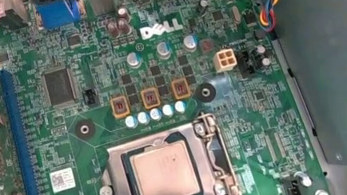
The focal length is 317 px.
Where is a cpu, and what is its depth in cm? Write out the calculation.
Position in the image: (166, 176)
Edges: (137, 182), (192, 165)
Size in the image = √((192 - 137)² + (182 - 165)²) = 58 px
True size ≈ 3.2 cm
Depth = focal length × true size / size in the image = 317 × 3.2 / 58 = 17.5 cm
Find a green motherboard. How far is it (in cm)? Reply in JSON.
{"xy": [96, 102], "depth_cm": 18.7}
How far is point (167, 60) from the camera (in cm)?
19.3
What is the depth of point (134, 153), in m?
0.177
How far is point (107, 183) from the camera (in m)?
0.178
